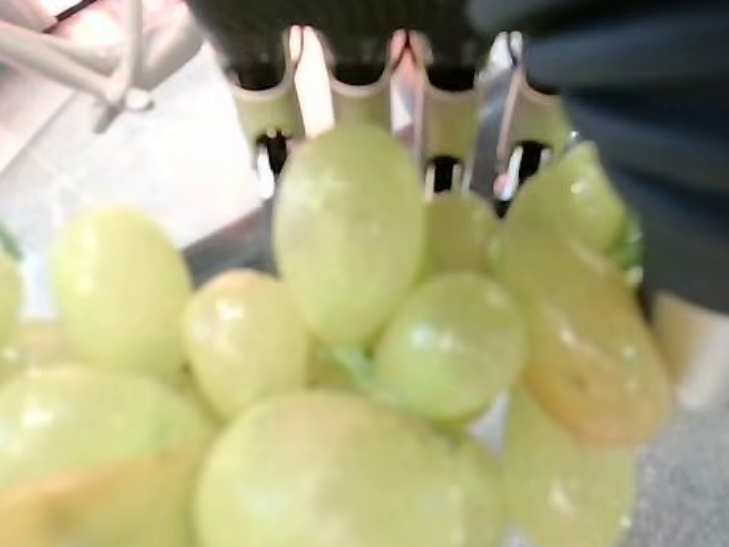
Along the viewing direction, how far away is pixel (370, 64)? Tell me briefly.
3.6 inches.
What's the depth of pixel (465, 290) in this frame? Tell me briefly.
I'd estimate 3.0 inches.
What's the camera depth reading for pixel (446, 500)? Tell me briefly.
Roughly 2.8 inches.
